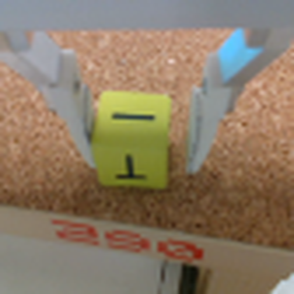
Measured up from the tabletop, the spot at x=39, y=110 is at 0 mm.
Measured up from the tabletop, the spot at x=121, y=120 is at 35 mm.
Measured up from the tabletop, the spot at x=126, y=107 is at 35 mm.
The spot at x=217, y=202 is 0 mm above the tabletop.
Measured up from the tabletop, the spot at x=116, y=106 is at 35 mm.
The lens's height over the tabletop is 162 mm.
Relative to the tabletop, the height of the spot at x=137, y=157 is 25 mm.
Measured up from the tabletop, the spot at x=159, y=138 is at 34 mm.
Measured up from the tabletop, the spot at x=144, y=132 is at 34 mm.
